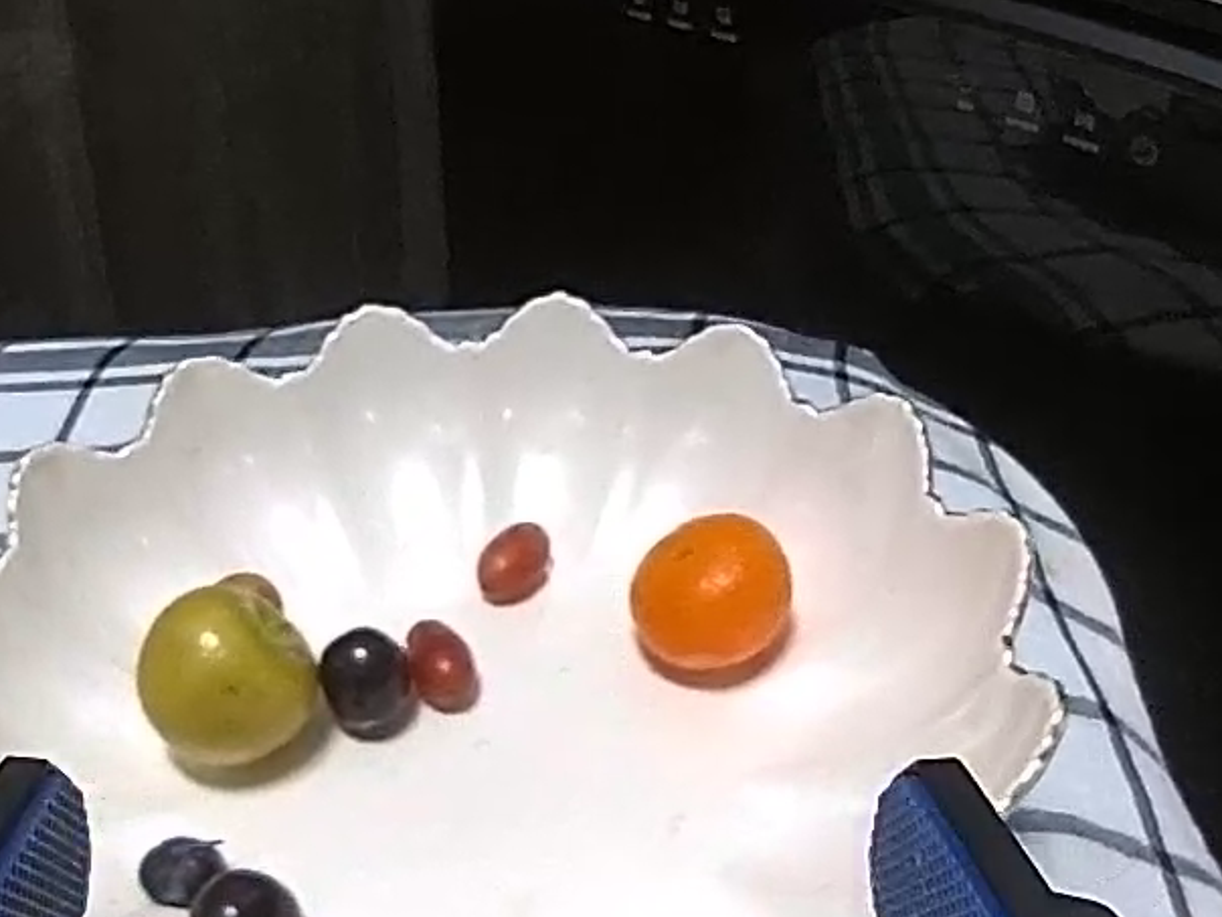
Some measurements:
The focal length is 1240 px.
Suppose the image is mirrored across its vertical midline. Is the yellow-green fruit near [219, 662] then right or left of centre?
right
To push the yellow-green fruit near [219, 662] aside, should the gripper travel along the left or right part of the frame?
left
